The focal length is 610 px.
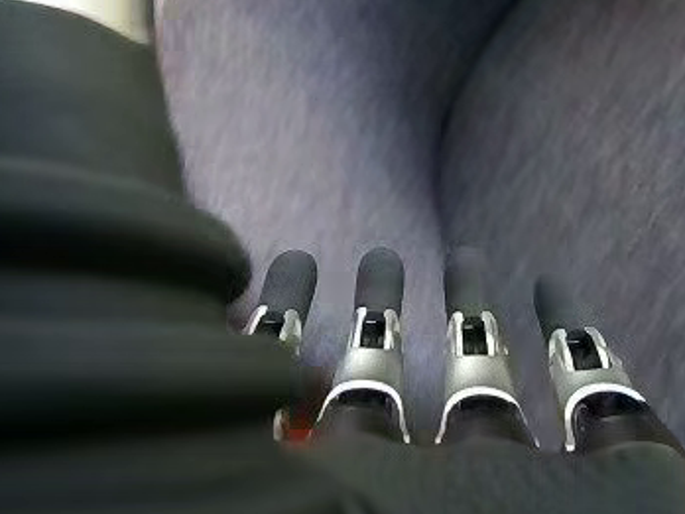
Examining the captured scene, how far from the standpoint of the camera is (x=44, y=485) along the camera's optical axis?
5.0cm

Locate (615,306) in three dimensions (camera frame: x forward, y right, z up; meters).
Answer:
(0.440, 0.196, -0.035)

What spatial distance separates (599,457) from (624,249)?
0.391m

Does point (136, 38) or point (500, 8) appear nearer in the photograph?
point (136, 38)

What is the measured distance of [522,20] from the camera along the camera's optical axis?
70.8cm

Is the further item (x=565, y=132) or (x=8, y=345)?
(x=565, y=132)

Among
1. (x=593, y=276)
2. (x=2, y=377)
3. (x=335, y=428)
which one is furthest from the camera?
(x=593, y=276)

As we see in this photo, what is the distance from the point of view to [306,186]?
62.0 centimetres

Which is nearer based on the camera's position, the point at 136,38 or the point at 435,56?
the point at 136,38

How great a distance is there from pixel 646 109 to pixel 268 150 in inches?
14.49

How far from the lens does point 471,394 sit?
11.7 centimetres

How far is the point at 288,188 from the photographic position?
0.613 meters

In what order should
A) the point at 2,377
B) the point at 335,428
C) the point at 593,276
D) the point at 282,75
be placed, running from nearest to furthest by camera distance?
the point at 2,377 < the point at 335,428 < the point at 593,276 < the point at 282,75

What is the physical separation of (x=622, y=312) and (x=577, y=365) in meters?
0.339

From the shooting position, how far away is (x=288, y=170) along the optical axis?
62.7 centimetres

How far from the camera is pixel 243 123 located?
0.652 m

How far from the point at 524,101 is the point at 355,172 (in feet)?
0.664

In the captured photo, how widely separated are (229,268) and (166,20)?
29.19 inches

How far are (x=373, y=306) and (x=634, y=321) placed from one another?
1.086ft

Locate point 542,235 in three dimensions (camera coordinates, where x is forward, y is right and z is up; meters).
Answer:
(0.529, 0.175, 0.019)

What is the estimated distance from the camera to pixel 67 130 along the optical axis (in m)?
0.050

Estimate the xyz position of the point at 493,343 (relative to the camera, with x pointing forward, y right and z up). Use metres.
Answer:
(0.132, 0.032, -0.018)

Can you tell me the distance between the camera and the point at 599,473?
0.093m
